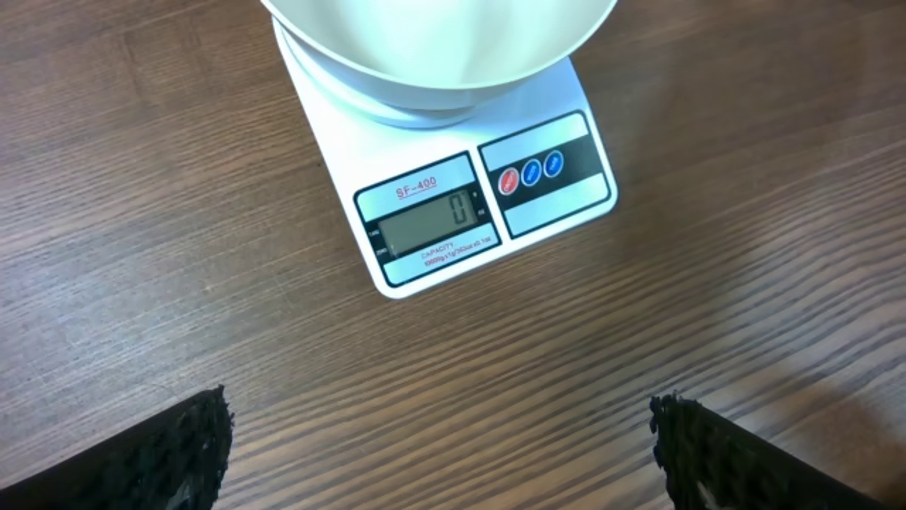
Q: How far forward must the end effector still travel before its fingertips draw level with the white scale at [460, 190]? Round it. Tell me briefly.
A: Around 7 in forward.
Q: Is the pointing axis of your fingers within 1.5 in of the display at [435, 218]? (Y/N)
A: Y
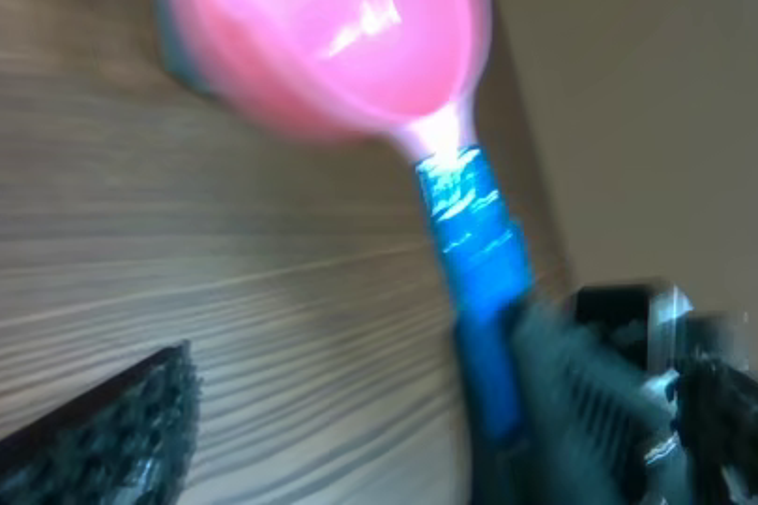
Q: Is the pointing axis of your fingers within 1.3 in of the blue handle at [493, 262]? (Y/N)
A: Y
